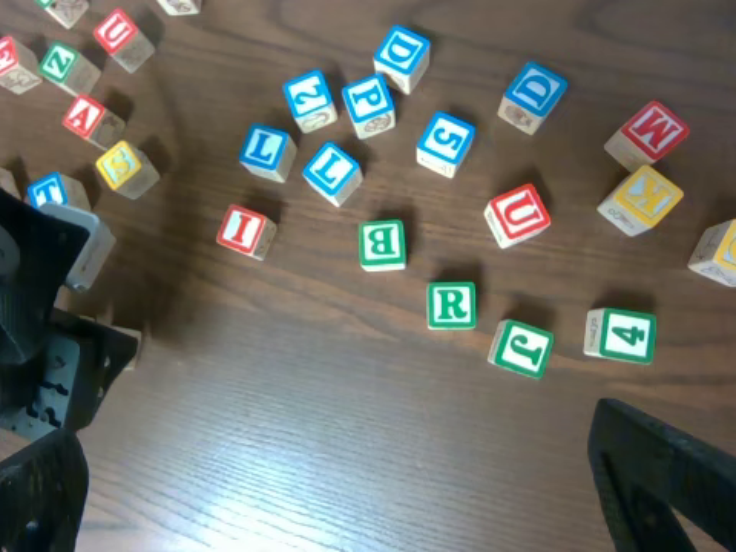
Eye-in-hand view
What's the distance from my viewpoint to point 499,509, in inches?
13.4 inches.
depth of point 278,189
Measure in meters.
0.381 meters.
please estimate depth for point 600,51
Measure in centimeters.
37.1 centimeters.
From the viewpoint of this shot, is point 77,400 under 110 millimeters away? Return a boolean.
False
